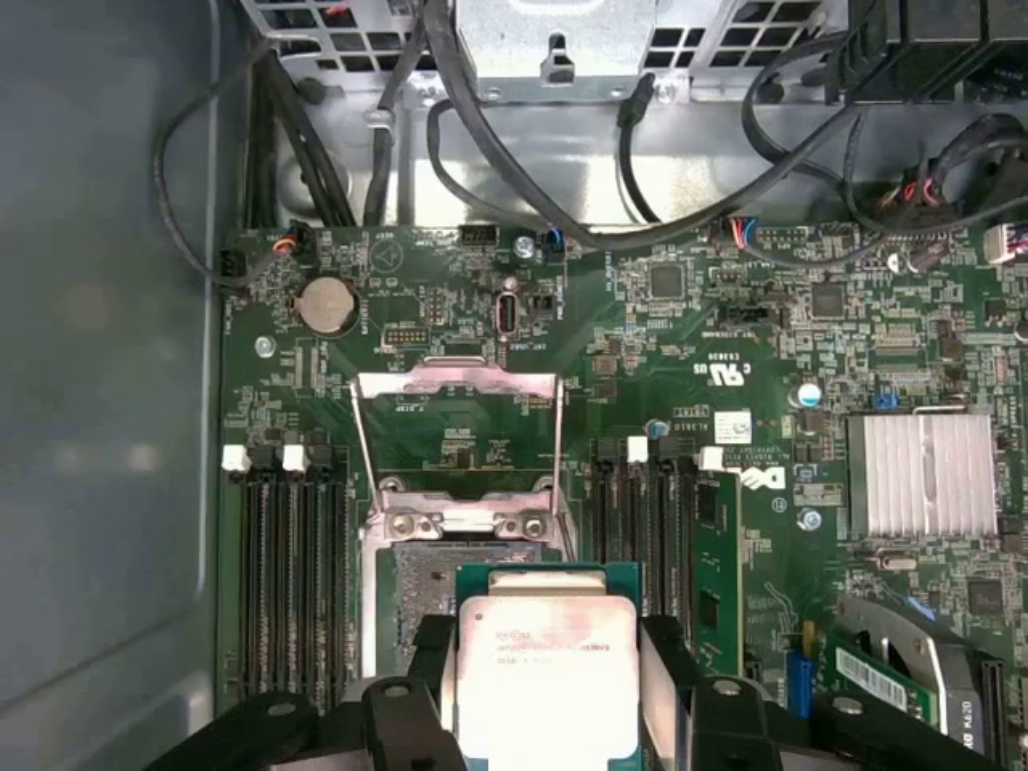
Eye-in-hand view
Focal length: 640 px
how wide the heatsink at x=922, y=481 is in centimetres? No need to be exact. Answer: Roughly 5 centimeters.
the depth at the motherboard at x=791, y=440 in centimetres? No need to be exact. Answer: Roughly 23 centimeters.
